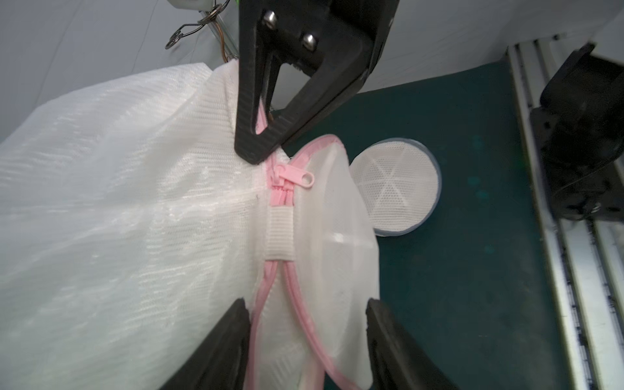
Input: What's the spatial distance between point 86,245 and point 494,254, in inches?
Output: 16.3
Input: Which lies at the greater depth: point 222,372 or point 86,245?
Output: point 86,245
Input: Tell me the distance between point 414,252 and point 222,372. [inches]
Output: 13.4
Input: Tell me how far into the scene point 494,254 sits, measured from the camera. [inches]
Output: 11.9
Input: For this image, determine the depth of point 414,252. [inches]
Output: 13.6
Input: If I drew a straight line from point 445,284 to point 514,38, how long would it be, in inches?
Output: 21.2
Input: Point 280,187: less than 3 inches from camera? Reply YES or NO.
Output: NO
